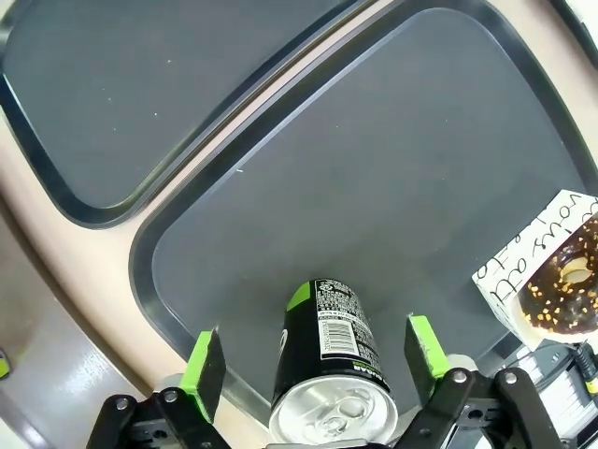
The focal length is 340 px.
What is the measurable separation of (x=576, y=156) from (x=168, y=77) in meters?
0.31

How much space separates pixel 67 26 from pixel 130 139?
12.8 cm

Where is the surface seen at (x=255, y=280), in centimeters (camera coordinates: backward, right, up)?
(-22.9, -2.9, -3.5)

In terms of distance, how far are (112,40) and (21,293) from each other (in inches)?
9.61

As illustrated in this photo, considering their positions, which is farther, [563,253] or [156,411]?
[563,253]

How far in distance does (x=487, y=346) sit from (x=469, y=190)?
0.13m

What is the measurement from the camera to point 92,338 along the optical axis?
0.25m

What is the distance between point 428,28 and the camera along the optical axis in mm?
190

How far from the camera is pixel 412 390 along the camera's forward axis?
0.24m

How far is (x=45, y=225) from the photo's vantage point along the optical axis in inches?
9.11

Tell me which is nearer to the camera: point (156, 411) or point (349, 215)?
point (156, 411)

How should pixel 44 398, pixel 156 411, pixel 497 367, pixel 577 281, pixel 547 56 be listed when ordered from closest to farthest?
pixel 156 411, pixel 577 281, pixel 547 56, pixel 497 367, pixel 44 398

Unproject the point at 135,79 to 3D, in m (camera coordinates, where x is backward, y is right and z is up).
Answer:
(-0.205, -0.116, 0.106)

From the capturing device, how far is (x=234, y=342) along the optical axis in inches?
9.43

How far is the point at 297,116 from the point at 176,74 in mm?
89

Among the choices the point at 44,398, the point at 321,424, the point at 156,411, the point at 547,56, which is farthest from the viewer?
the point at 44,398

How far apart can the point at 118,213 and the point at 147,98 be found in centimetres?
8.5

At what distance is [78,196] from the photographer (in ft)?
0.73

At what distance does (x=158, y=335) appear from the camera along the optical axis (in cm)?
24.4

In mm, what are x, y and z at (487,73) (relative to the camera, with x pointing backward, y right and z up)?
(-194, 132, 109)

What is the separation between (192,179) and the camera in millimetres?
217

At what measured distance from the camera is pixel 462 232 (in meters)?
0.22
